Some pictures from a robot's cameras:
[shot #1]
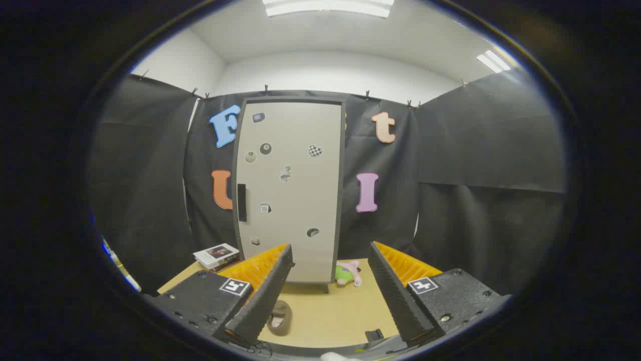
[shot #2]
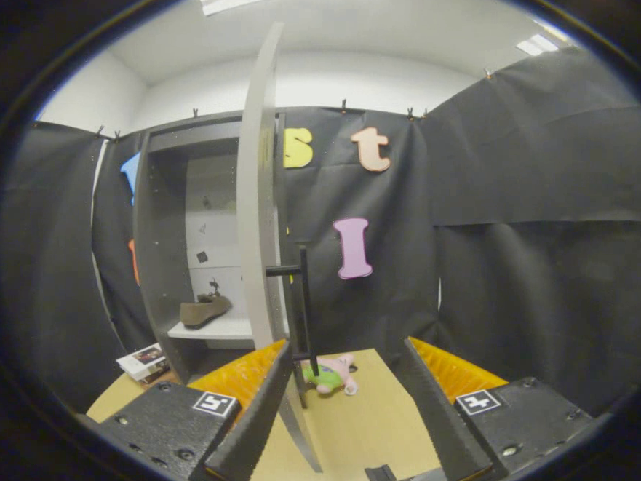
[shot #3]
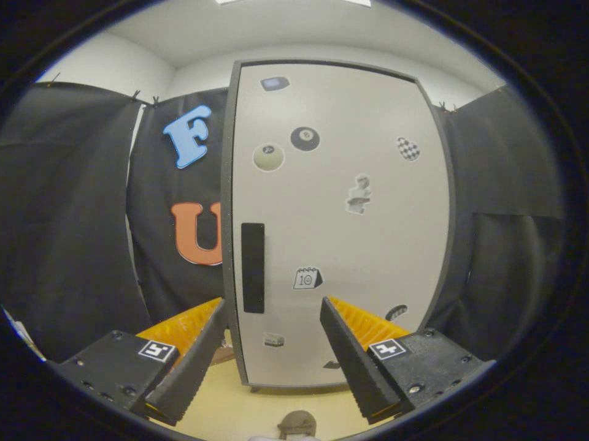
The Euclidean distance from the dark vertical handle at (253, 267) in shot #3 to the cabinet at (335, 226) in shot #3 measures 14.0 centimetres.
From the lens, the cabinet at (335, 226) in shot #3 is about 27.8 centimetres away.
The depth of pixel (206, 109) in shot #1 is 93.6 centimetres.
